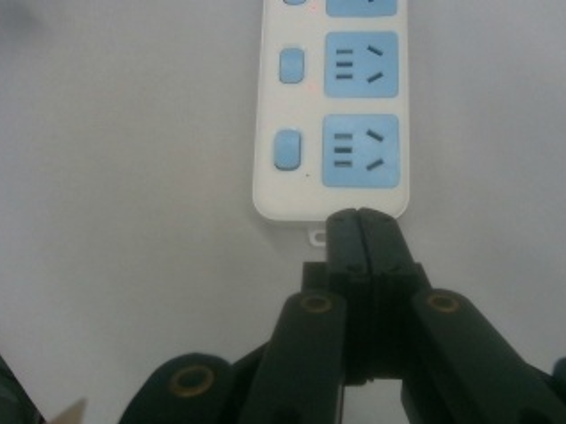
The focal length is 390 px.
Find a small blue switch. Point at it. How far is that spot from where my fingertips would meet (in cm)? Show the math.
Where the fingertips would meet: at (353, 236), depth ≈ 11.2 cm
Small blue switch: at (289, 138), depth ≈ 17.7 cm
Ahead = object depth − fingertip depth = 17.7 − 11.2 = 6.5 cm
Right of the fingertips ≈ -2.4 cm
Down from the fingertips ≈ -4.1 cm
Straight-line distance = √(ahead² + right² + down²) = √(6.5² + (-2.4)² + (-4.1)²) = 8.1 cm
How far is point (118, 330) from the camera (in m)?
0.20
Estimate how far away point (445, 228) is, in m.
0.20
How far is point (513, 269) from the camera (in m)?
0.19
